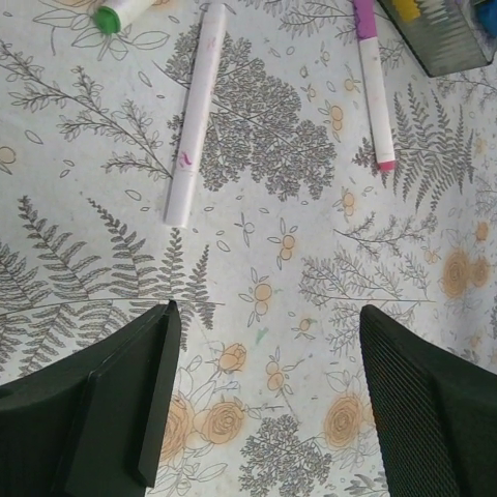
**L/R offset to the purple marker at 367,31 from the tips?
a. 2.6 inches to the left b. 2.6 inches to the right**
b

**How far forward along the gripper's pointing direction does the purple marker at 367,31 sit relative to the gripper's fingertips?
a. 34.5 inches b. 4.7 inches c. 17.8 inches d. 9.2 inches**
d

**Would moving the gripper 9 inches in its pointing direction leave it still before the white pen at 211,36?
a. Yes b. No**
b

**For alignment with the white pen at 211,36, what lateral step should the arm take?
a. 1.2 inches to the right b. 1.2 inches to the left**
b

